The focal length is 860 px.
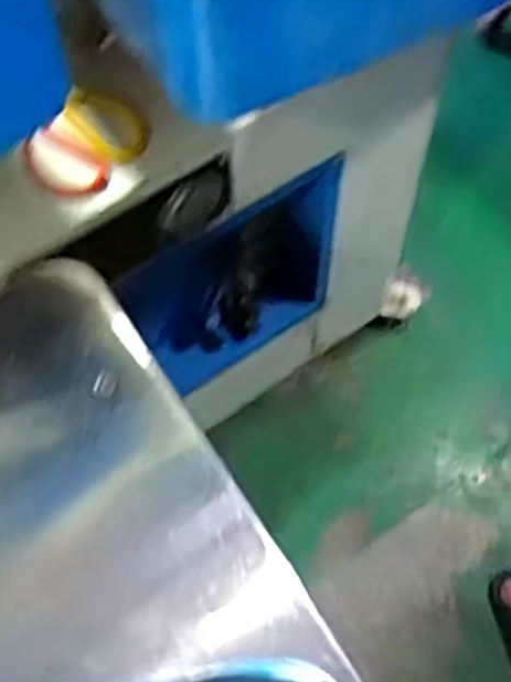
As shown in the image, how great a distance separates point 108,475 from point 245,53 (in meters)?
0.43

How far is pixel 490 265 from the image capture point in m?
1.50

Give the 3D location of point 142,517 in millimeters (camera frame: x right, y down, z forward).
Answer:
(-110, 173, 834)

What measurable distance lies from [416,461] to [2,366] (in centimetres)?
80.4

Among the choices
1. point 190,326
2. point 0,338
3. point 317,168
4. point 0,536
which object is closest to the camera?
point 0,338

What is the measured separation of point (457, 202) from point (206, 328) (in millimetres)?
606

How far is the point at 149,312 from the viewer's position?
3.573ft

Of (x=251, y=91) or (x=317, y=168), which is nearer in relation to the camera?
(x=251, y=91)

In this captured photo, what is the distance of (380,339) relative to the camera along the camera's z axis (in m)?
1.44

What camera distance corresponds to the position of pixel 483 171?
154.6 cm

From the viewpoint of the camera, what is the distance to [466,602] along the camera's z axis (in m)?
1.25

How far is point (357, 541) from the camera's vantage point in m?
1.29

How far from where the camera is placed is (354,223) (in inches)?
44.67

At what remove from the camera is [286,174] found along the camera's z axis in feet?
3.10

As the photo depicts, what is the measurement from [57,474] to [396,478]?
68.4 centimetres

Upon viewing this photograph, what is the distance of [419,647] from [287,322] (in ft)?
1.64

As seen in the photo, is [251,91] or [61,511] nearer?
[251,91]

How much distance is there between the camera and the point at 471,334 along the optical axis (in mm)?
1462

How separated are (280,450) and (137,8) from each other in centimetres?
86.5

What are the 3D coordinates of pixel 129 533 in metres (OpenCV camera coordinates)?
(-0.123, 0.188, 0.834)

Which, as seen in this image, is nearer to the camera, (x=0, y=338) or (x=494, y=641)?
(x=0, y=338)

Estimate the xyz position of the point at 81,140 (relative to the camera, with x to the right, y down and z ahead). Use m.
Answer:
(-0.158, -0.180, 0.785)

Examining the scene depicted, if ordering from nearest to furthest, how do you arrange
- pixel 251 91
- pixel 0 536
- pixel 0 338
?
pixel 251 91
pixel 0 338
pixel 0 536
